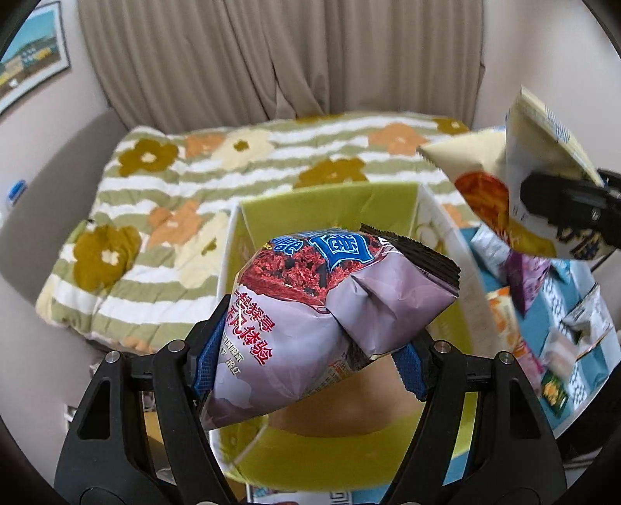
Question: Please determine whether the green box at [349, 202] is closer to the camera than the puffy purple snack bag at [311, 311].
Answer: no

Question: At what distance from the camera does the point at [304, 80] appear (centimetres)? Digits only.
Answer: 97.7

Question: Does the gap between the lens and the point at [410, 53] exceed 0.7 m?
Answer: yes

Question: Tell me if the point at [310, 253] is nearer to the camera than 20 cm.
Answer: yes

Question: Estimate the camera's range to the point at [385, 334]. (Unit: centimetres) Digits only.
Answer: 7.2

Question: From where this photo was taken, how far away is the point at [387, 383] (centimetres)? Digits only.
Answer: 24.2

